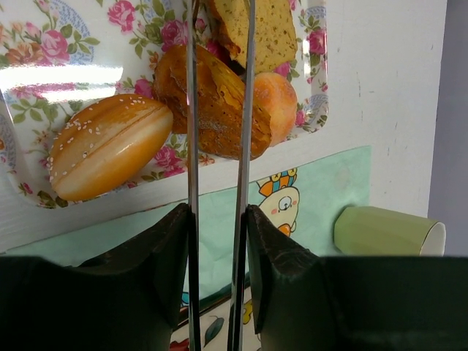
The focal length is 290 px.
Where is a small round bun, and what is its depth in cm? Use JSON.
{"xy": [274, 106], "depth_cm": 23.7}
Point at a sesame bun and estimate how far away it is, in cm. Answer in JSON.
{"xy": [110, 146], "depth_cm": 15.4}
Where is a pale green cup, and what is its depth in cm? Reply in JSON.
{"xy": [387, 230], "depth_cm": 33.3}
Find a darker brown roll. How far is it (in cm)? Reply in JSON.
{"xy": [212, 102], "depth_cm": 19.2}
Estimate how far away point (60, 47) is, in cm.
17.4
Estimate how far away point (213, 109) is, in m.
0.19
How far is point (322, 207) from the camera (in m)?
0.37
